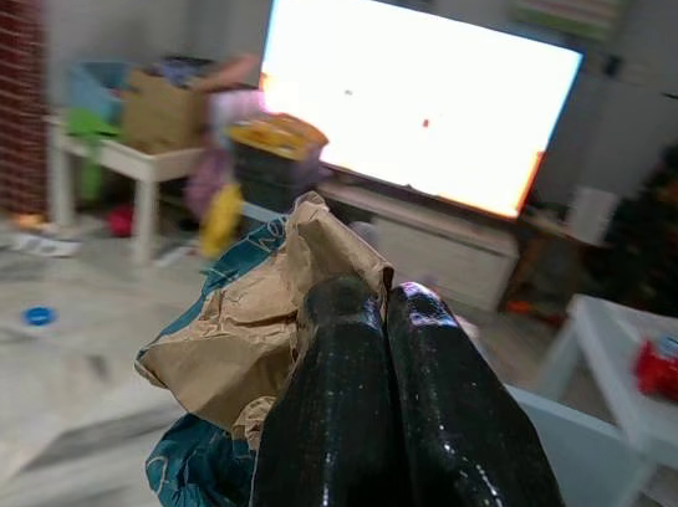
Q: From the camera's point of view, which is nearer: point (652,343) or point (195,358)?
A: point (195,358)
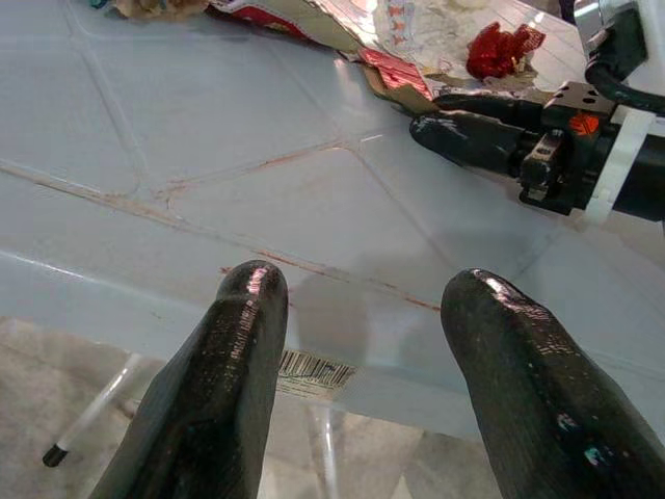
Q: From the camera's point of view, which is nearer: point (499,376) or point (89,28)?
A: point (499,376)
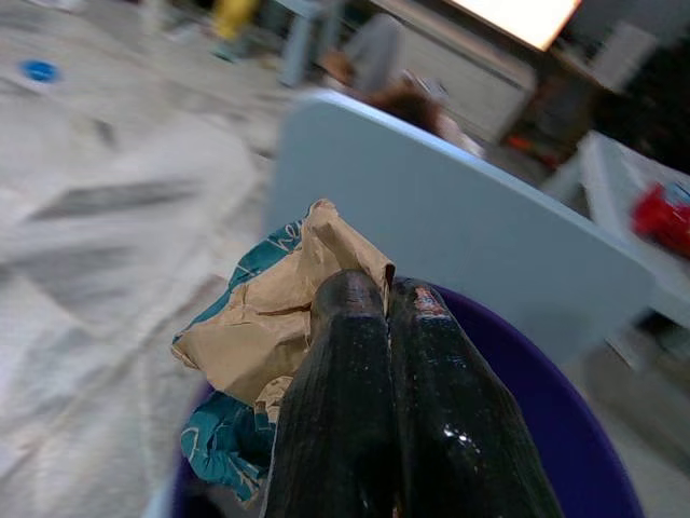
Q: From the camera's point of view, which is nearer: point (366,116) or point (33,280)?
A: point (366,116)
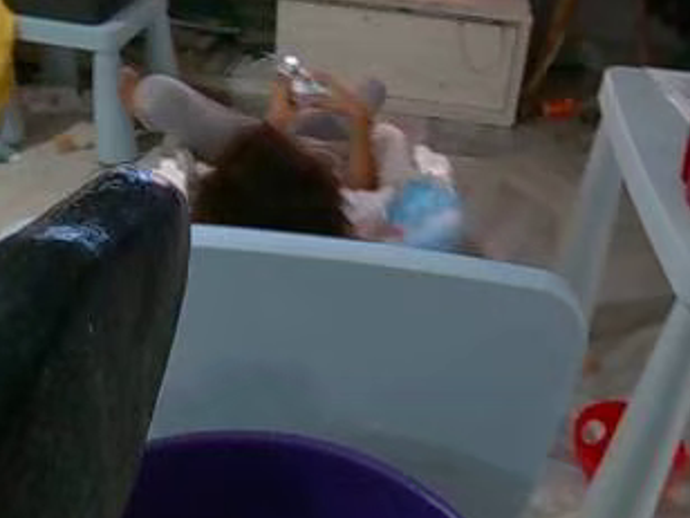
Q: From the camera's point of view, which is nearer: point (148,395) or point (305,344)?
A: point (148,395)
